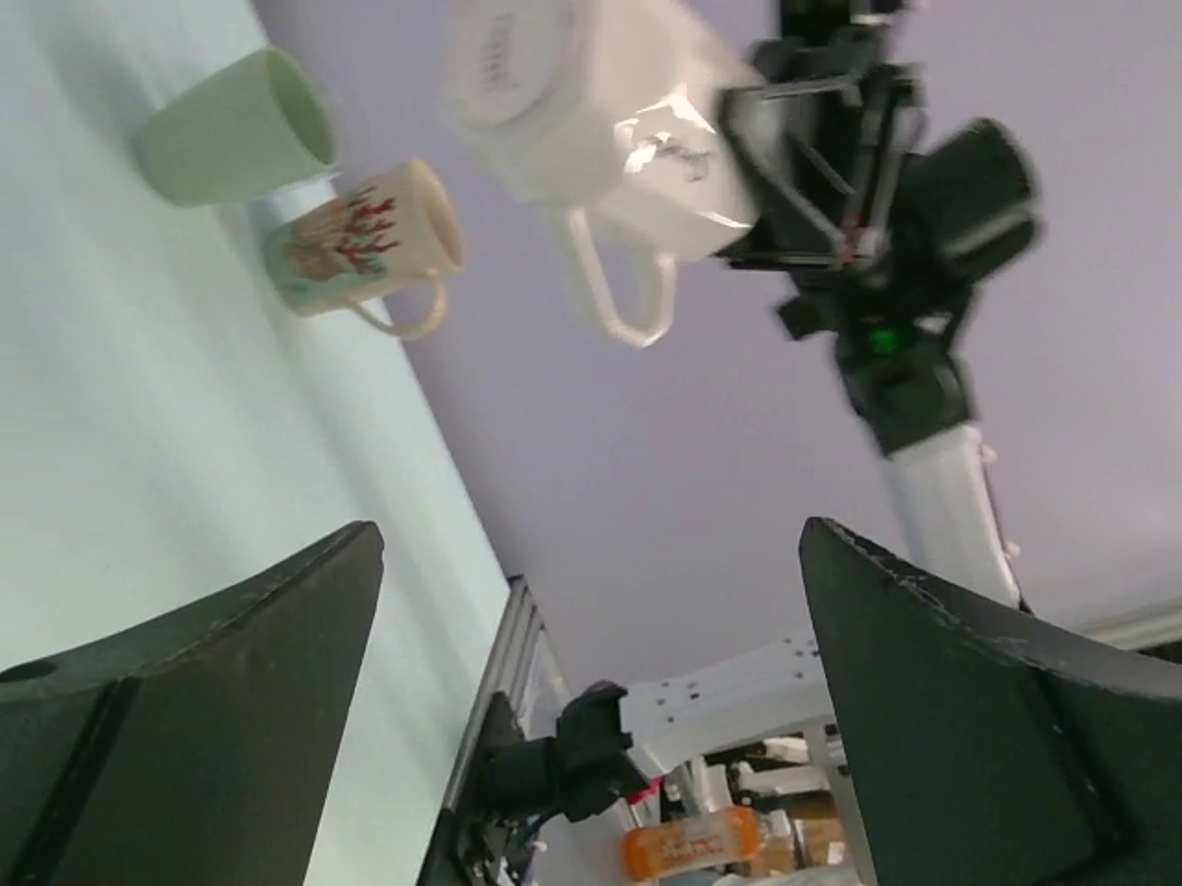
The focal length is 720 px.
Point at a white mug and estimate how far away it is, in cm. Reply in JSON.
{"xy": [584, 100], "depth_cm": 20.0}
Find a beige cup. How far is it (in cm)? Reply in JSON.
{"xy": [388, 239], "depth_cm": 54.0}
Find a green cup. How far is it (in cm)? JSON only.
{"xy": [248, 133], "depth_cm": 44.2}
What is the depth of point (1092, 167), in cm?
73.7
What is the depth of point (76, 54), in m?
0.42
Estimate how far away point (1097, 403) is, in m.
0.82
